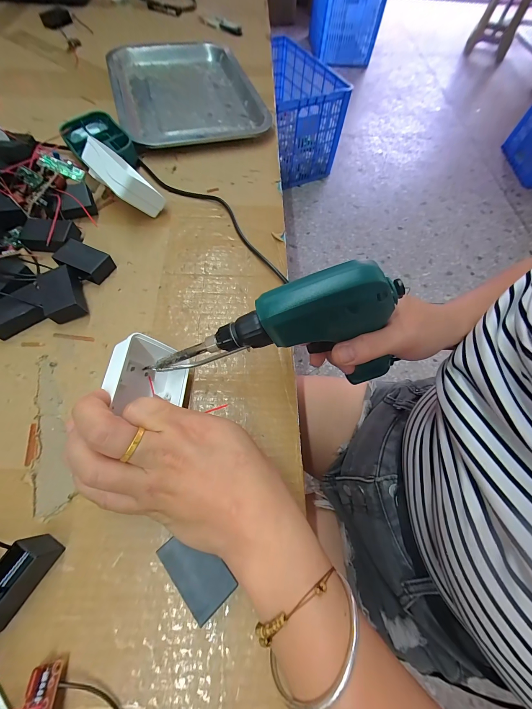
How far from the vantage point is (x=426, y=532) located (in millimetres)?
256

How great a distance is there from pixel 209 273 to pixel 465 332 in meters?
0.246

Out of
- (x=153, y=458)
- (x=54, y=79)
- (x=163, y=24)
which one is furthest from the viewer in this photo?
(x=163, y=24)

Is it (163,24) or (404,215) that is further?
(404,215)

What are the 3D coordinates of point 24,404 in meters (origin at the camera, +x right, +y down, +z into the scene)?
(-0.196, 0.041, 0.225)

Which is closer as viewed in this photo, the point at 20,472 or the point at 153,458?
the point at 153,458

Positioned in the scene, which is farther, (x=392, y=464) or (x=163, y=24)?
(x=163, y=24)

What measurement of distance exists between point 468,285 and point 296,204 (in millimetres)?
1002

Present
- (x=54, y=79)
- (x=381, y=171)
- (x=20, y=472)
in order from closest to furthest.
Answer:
(x=20, y=472) → (x=54, y=79) → (x=381, y=171)

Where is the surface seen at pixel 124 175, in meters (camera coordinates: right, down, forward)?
(-0.140, -0.177, 0.274)

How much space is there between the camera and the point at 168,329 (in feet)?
0.857

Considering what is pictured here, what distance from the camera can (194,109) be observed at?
43.3 cm

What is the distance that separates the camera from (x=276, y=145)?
16.01 inches

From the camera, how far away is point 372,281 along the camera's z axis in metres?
0.165

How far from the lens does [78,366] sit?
0.241m

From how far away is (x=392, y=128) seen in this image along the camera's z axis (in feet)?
6.917

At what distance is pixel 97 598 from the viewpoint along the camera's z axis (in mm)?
173

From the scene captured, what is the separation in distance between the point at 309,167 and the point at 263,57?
1.227 m

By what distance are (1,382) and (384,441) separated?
40.0cm

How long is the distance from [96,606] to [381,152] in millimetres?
2589

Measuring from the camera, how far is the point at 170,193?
0.347 meters

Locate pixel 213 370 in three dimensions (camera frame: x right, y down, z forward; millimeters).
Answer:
(-46, 14, 245)

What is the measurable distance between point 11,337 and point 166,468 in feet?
0.702
